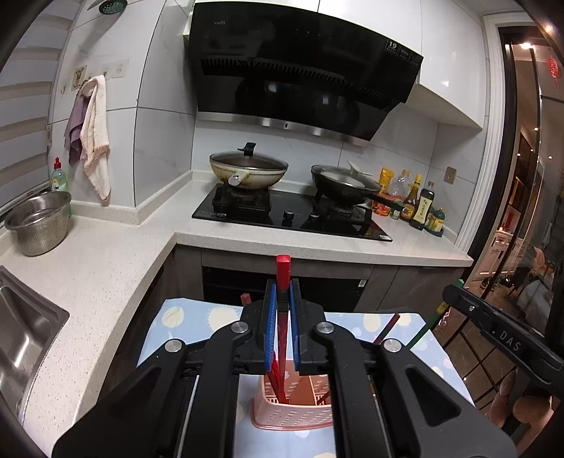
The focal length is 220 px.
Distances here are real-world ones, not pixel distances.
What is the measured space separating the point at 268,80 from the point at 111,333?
38.61 inches

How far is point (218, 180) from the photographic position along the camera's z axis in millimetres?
1093

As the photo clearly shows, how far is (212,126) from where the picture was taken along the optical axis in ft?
3.249

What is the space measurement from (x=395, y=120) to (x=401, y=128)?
0.064m

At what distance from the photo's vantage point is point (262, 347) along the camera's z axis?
0.069 m

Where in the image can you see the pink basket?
(293, 416)

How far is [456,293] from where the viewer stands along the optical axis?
14.4cm

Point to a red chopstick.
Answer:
(283, 278)

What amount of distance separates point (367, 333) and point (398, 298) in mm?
499

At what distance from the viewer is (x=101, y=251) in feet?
1.362

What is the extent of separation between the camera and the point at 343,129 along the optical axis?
964mm

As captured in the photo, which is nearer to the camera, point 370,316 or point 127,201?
point 370,316

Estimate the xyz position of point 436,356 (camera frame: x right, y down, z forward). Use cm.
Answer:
(38.6, 32.0, 36.7)

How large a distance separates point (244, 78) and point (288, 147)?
1.420 ft

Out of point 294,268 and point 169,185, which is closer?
point 294,268

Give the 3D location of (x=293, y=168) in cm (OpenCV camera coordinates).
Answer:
(6.0, -31.9, 112.7)

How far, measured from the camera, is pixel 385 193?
3.723 ft

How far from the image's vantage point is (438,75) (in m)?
0.567

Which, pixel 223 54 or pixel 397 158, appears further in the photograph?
pixel 397 158
